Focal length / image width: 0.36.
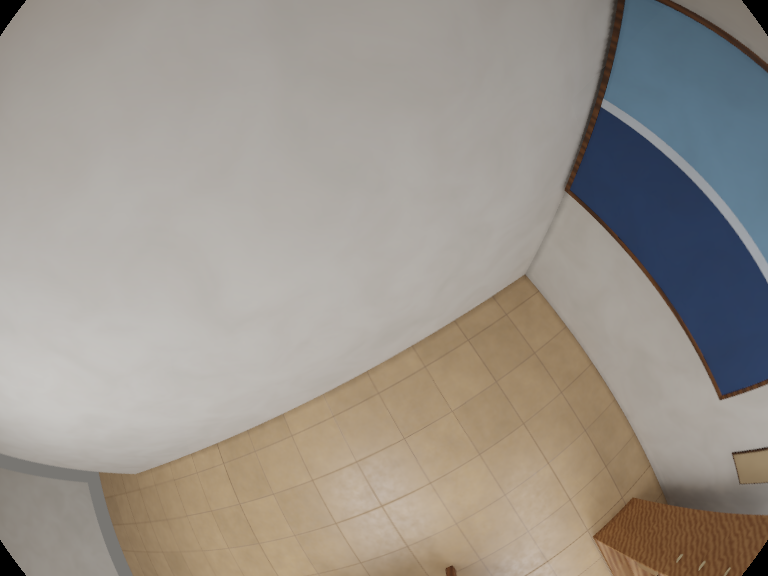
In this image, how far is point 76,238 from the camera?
33.7cm

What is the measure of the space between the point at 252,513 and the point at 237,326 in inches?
78.00

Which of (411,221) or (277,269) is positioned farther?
(411,221)

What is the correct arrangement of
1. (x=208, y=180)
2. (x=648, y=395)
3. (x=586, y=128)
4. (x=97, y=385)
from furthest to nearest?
(x=648, y=395), (x=586, y=128), (x=97, y=385), (x=208, y=180)

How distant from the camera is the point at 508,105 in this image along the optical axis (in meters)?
0.68

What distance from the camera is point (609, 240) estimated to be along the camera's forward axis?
1.21 meters

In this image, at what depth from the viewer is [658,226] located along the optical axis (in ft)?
2.63

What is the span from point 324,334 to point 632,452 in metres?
2.61

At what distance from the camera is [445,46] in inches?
18.10

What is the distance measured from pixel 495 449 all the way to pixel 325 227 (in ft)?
6.16

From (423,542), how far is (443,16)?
2.64m

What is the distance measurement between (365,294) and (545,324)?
5.492ft

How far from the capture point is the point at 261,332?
1003 mm

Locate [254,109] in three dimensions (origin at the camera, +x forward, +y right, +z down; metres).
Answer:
(0.415, -0.249, -0.344)

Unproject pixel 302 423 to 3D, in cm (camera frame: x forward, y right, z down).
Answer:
(195.2, -64.6, 107.5)

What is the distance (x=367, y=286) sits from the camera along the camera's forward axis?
3.698 feet

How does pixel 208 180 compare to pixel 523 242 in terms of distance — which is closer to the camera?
pixel 208 180

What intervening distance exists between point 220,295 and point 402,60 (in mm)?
801

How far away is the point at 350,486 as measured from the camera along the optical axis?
1.68m

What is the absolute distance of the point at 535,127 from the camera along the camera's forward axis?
814 millimetres

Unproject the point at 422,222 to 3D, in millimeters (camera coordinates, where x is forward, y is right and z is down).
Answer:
(969, 138, -235)

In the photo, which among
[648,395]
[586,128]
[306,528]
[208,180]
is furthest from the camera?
[306,528]

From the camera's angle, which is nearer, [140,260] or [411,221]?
[140,260]
